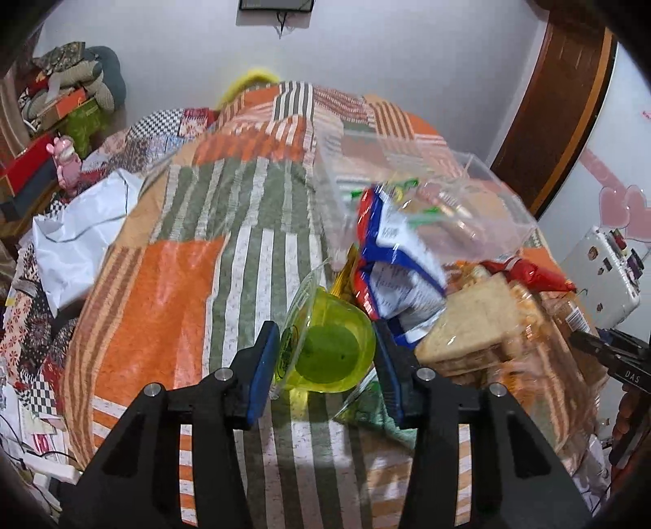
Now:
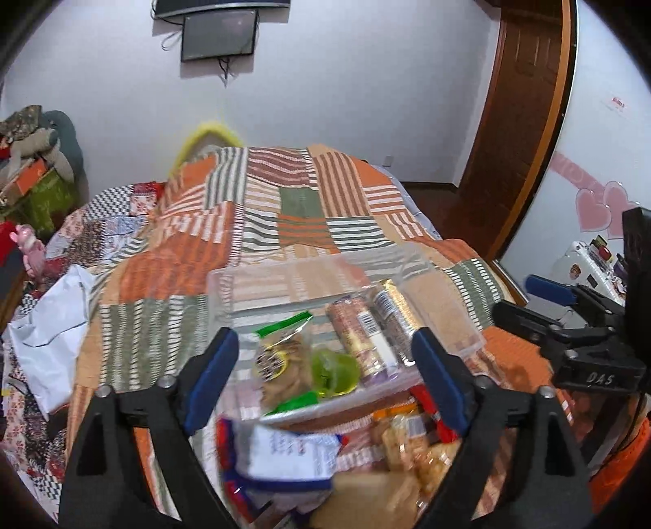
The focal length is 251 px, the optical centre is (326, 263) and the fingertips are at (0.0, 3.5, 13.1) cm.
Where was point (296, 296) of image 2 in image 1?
[374, 179]
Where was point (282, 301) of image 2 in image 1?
[364, 179]
